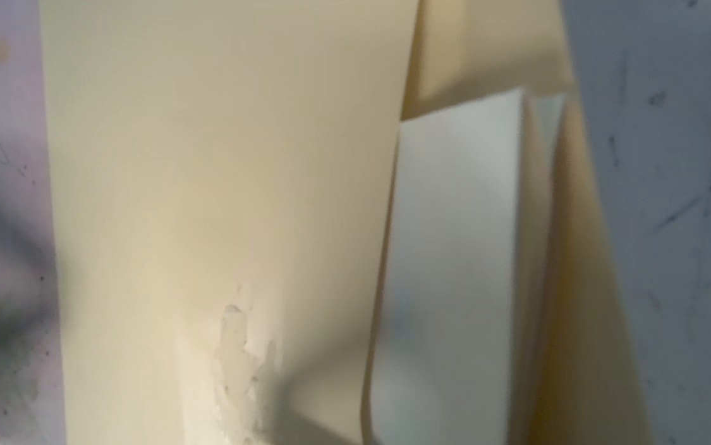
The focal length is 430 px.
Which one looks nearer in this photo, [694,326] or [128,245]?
[694,326]

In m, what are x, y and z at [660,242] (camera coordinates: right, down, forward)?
(0.061, 0.004, 0.091)

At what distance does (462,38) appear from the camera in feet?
0.304

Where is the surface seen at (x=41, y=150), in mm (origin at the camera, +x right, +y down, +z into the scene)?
(-91, -19, 116)

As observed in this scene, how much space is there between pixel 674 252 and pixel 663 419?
0.033 metres

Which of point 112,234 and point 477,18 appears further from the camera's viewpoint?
point 112,234

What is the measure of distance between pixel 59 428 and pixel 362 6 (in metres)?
0.143

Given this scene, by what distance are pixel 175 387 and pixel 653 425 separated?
114mm

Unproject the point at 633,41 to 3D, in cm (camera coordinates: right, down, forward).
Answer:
(5.4, -3.3, 8.8)

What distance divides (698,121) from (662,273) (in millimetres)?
28

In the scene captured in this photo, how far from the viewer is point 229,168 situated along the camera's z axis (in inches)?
4.14

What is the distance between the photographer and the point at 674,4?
0.285ft

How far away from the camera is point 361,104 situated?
98 millimetres

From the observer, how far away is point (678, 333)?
3.60 inches

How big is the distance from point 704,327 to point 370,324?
0.067 m

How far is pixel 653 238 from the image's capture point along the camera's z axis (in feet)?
0.298

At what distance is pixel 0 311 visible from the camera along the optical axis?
4.91 inches

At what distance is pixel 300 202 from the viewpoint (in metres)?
0.102

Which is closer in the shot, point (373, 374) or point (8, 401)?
point (373, 374)

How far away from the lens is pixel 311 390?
0.106 metres

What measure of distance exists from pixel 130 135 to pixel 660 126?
0.399 ft
